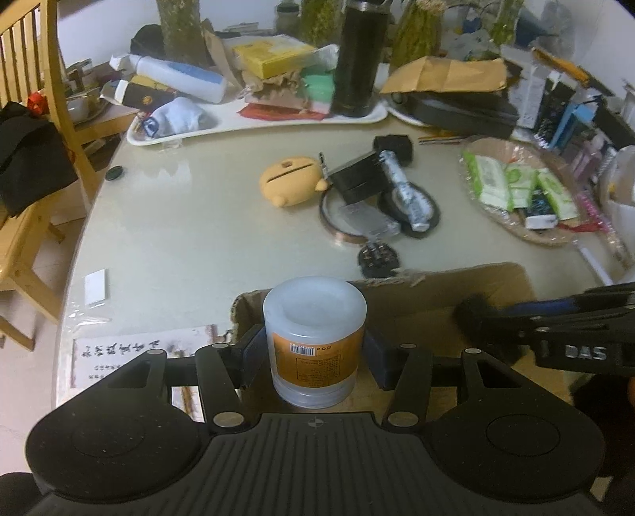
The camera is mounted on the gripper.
Operator: Has the cardboard box seen at x=495, y=278 got more than 12 centimetres of space between it and the camera? Yes or no?
Robot: yes
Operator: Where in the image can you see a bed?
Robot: no bed in this image
